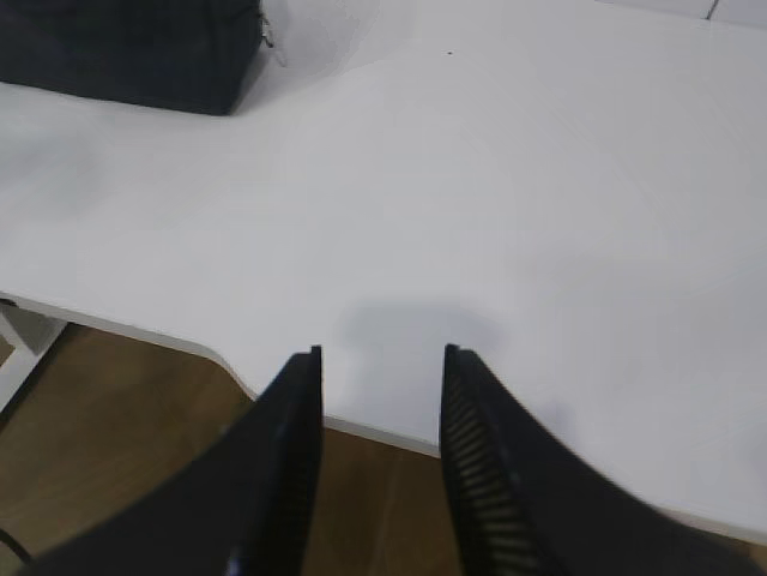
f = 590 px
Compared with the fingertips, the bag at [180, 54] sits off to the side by 15.7 cm to the left.
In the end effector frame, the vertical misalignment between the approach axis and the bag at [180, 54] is 3.0 cm up.
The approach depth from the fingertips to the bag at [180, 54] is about 42.0 cm.
